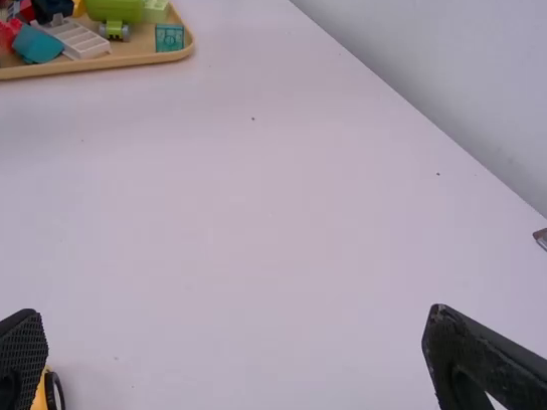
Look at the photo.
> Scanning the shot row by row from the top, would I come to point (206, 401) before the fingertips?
No.
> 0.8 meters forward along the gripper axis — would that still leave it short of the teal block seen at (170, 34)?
no
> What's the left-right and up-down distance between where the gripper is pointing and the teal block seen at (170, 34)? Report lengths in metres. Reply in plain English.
The move is 0.071 meters to the left and 0.031 meters up.
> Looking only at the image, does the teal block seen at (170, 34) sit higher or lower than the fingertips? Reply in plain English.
The teal block seen at (170, 34) is higher in the image.
